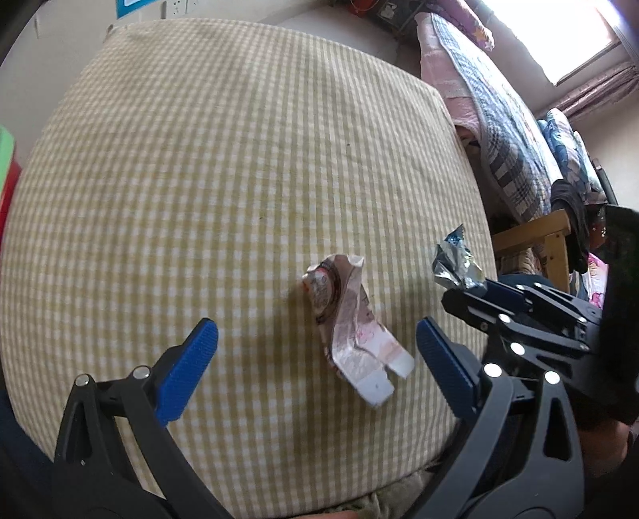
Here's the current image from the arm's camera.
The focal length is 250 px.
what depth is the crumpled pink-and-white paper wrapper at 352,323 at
About 14.8 cm
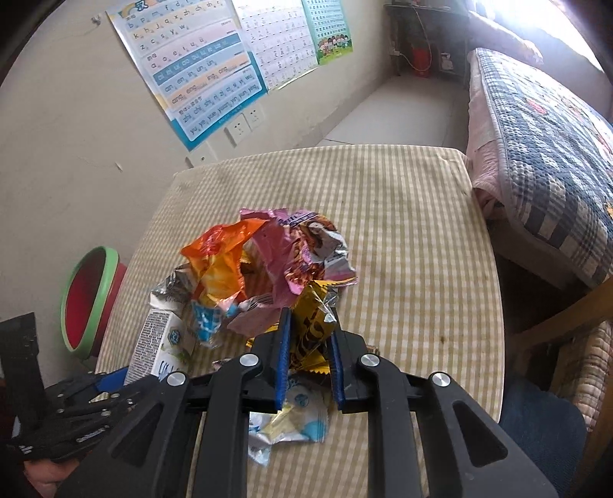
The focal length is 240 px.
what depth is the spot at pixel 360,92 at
About 123.6 cm
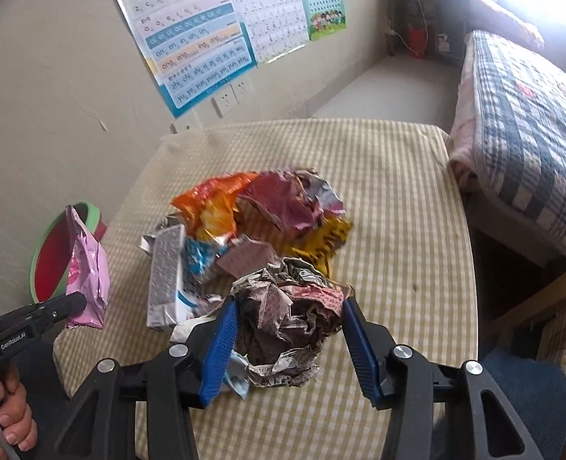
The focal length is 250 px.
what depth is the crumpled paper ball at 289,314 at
About 10.6 cm
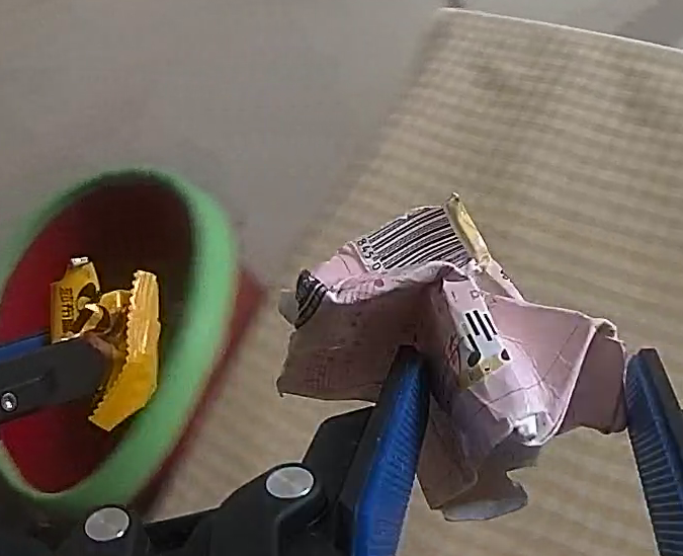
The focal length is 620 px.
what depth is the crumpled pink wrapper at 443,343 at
About 11.1 cm
